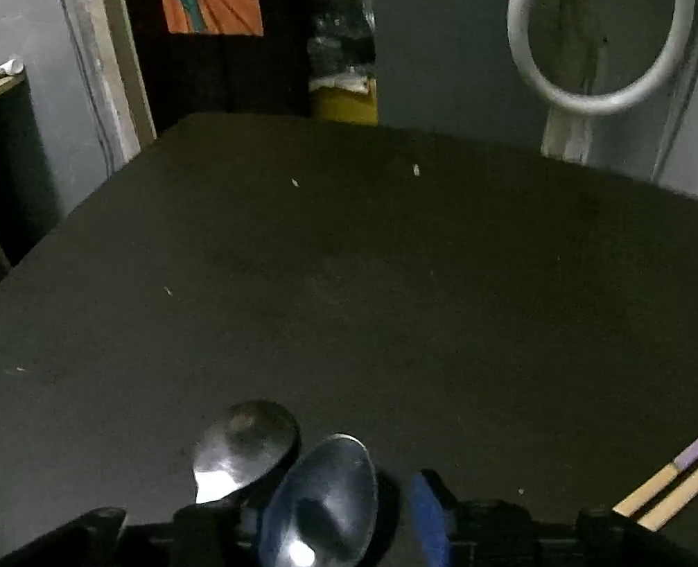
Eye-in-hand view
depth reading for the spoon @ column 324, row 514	5.1 in.
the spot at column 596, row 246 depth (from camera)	11.6 in.
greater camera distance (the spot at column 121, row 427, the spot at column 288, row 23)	The spot at column 288, row 23.
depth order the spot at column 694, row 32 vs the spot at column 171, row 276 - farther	The spot at column 694, row 32.
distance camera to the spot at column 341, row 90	59.7 in.
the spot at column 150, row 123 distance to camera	34.5 in.
